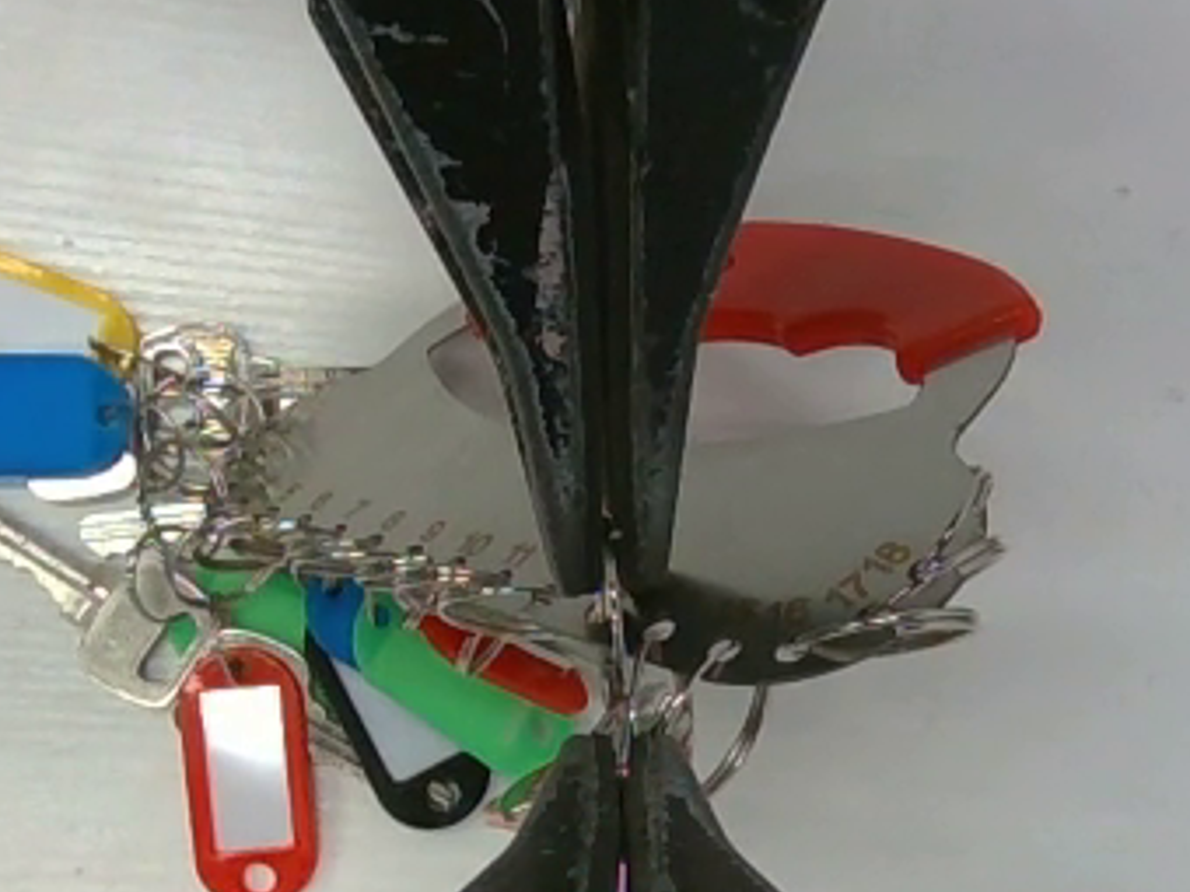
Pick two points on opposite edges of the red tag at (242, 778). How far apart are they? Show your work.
Physical size ≈ 2.2 cm
Edge pixels: (188, 783), (310, 773)
Size in the image = √((310 - 188)² + (783 - 773)²) = 122 px
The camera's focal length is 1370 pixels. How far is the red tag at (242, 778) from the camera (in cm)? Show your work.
Distance from the camera = focal length · physical size / size in the image = 1370 · 2.2 / 122 = 24.7 cm
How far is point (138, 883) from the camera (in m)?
0.25
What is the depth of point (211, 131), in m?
0.26
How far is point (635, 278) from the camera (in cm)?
12.3
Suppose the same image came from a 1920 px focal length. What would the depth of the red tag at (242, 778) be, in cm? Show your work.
Distance from the camera = focal length · physical size / size in the image = 1920 · 2.2 / 122 = 34.6 cm
